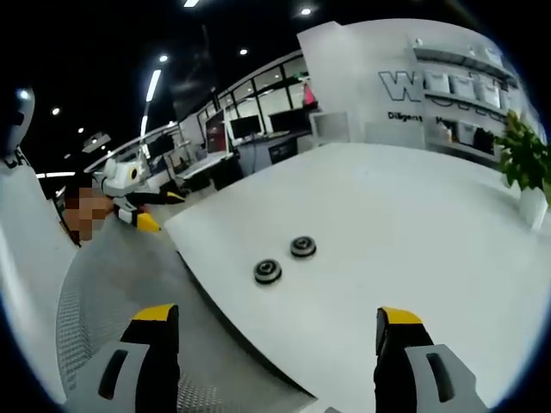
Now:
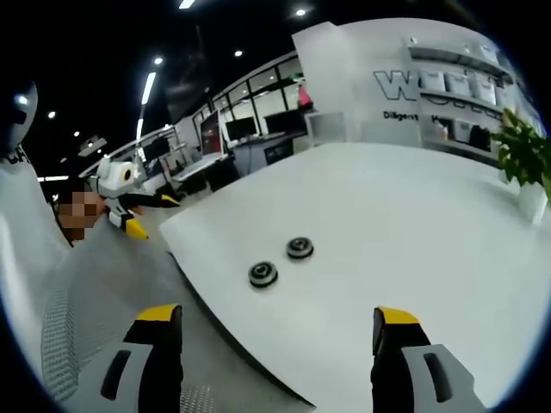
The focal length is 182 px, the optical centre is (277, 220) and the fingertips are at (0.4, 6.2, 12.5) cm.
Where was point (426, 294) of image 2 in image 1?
[425, 295]
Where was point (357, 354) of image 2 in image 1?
[360, 353]
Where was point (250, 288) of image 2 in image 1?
[254, 285]
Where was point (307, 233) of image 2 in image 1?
[310, 232]
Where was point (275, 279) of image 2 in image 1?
[279, 276]
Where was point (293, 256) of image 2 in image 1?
[296, 255]
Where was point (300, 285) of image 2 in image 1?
[304, 283]
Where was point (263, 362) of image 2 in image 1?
[267, 356]
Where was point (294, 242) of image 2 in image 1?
[298, 241]
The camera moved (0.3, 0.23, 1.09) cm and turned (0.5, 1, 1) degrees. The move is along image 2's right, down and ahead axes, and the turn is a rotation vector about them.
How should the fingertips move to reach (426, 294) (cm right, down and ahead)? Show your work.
In image 1: (425, 295)
Lens distortion: too large to triangulate
Depth by eye: about 16.2 cm
Right of the camera: about 19.3 cm
Down from the camera: about 9.6 cm
Offset = (right, down, depth) - fingertips = (19.3, 9.6, 16.2) - (0.4, 6.2, 12.5) = (18.9, 3.4, 3.7) cm
Between the fingers? no
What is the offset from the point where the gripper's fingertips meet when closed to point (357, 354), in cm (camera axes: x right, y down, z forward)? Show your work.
In image 1: (360, 353)
Lens distortion: too large to triangulate
Depth by eye: about 13.8 cm
Right of the camera: about 8.3 cm
Down from the camera: about 13.9 cm
Offset = (right, down, depth) - fingertips = (8.3, 13.9, 13.8) - (0.4, 6.2, 12.5) = (7.9, 7.7, 1.3) cm
Between the fingers? no
